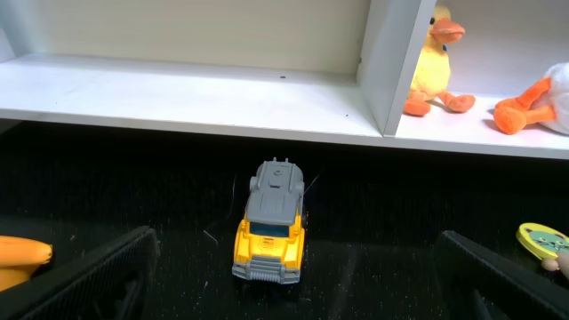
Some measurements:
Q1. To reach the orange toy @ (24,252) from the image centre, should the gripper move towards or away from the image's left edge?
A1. towards

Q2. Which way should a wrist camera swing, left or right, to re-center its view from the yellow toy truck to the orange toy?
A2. left

